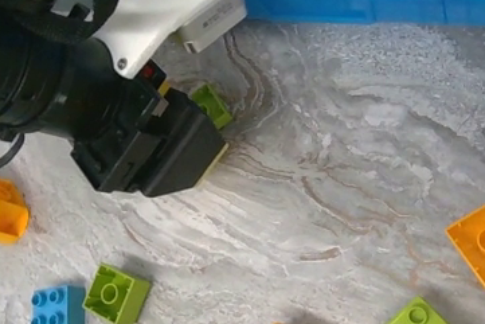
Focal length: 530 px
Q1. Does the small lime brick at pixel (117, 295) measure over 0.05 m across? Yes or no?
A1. No

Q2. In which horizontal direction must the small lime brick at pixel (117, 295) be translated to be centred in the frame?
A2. Right

